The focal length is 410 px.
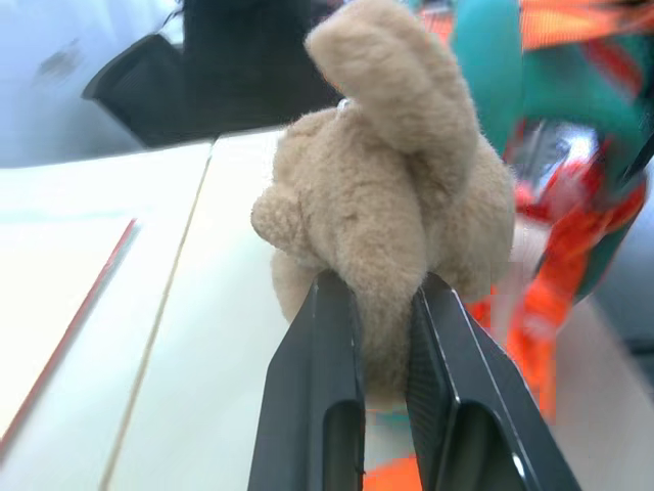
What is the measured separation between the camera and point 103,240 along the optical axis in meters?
0.441

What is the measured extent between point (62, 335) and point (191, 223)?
0.558 feet

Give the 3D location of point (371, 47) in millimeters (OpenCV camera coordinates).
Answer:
(7, -32, 65)

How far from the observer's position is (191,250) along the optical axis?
43.6cm

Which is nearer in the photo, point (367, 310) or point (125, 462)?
point (367, 310)

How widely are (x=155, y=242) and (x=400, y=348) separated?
42.2cm

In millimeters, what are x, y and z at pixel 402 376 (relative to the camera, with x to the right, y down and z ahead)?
(15, 25, 78)

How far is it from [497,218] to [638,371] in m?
0.293

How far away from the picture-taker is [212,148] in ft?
1.886

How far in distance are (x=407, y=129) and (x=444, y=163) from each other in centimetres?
1.1

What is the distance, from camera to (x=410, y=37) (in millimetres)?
68

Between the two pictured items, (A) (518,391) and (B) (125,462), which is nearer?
(A) (518,391)

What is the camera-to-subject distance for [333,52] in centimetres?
6.6

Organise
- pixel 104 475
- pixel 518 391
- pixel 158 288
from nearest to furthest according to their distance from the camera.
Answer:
1. pixel 518 391
2. pixel 104 475
3. pixel 158 288

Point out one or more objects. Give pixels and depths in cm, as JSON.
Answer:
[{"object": "plush toy", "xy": [388, 205], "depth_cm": 7.6}]

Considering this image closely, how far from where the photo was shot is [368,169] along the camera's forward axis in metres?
0.078

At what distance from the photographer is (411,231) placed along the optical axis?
7.8cm

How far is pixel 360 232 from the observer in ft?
0.249
